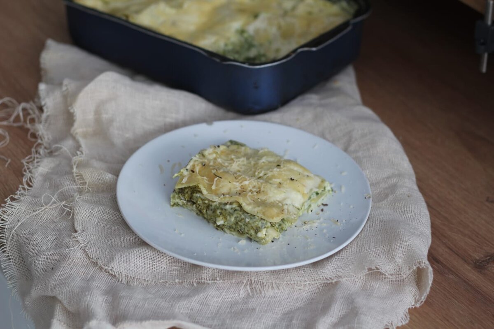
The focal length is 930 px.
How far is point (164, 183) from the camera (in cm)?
81.6
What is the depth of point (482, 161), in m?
0.88
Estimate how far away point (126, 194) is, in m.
0.79
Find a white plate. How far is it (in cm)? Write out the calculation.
Position in the image: (223, 246)
Opposite edges: (116, 193), (369, 205)
Span in the image = √((369 - 116)² + (205 - 193)²) = 253 px
Actual span ≈ 21.2 cm
Depth = focal length × actual span / span in the image = 930 × 21.2 / 253 = 77.9 cm
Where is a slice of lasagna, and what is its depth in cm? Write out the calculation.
Position in the image: (248, 191)
Opposite edges: (177, 182), (331, 192)
Span in the image = √((331 - 177)² + (192 - 182)²) = 154 px
Actual span ≈ 12.6 cm
Depth = focal length × actual span / span in the image = 930 × 12.6 / 154 = 76.1 cm
